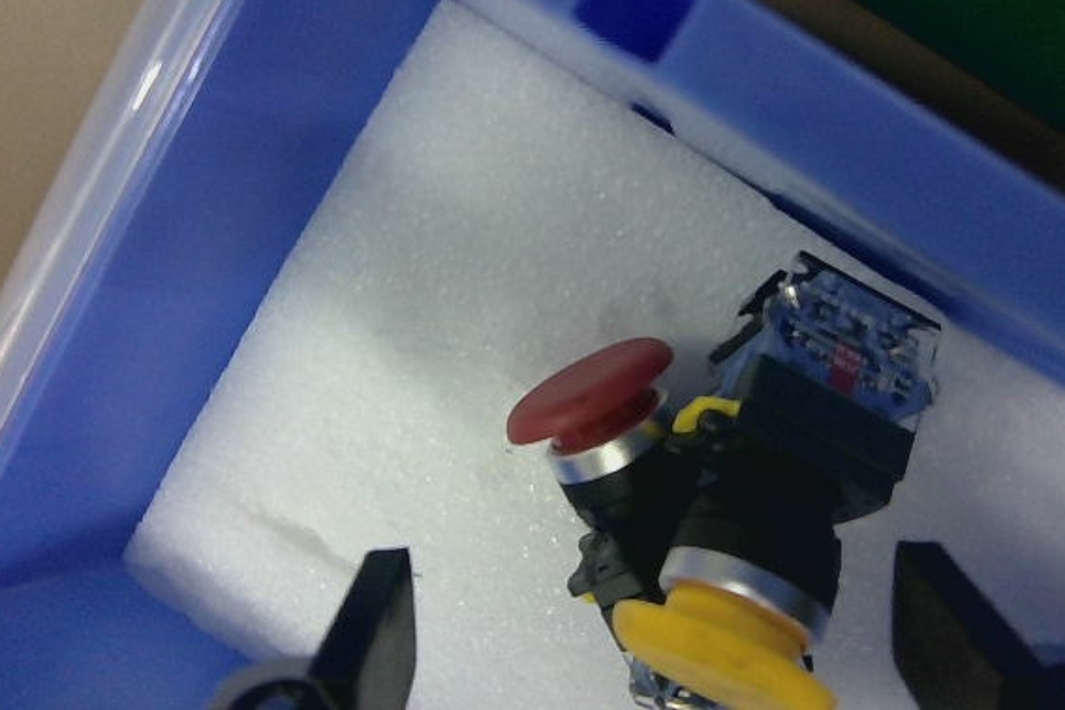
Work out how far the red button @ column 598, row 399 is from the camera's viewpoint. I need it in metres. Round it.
0.17
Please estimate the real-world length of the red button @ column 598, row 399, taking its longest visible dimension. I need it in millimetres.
36
